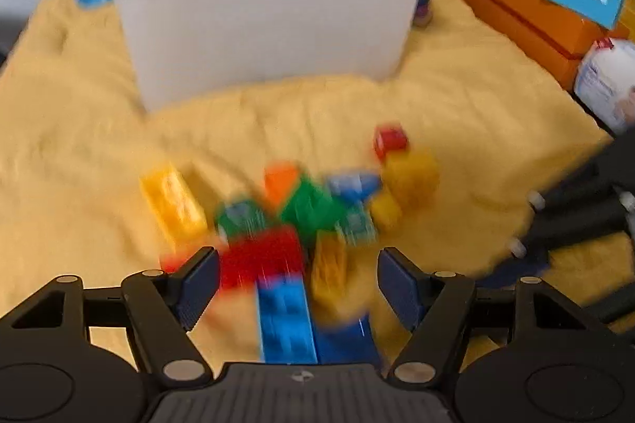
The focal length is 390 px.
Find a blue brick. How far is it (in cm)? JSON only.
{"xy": [286, 319], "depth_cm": 17.4}
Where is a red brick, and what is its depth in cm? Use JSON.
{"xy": [260, 258], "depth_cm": 18.3}
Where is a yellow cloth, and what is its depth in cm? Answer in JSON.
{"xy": [53, 162], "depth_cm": 25.3}
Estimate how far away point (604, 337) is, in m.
0.058
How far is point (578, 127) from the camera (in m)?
0.320
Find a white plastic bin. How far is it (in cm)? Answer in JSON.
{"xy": [262, 4], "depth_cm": 25.7}
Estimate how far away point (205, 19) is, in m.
0.253
